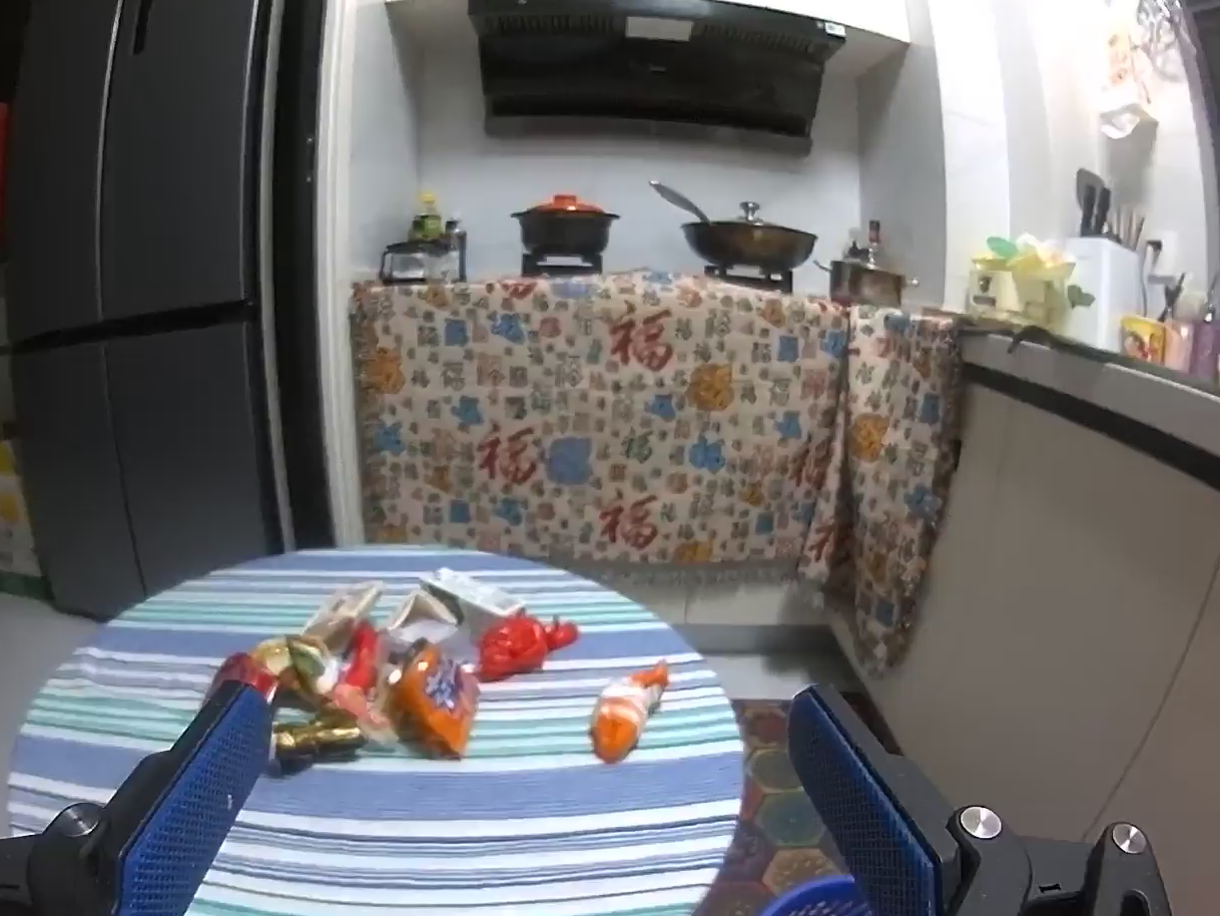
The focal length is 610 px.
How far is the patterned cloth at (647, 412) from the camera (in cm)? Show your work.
Actual size: about 54.4 cm
Endpoints: (623, 562), (670, 275)
Apparent size = sqrt((670 - 623)^2 + (562 - 275)^2) = 291 px
Distance = focal length * actual size / apparent size = 610 * 54.4 / 291 = 114.0 cm
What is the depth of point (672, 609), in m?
1.251
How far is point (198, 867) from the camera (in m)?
0.072
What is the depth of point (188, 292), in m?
0.993
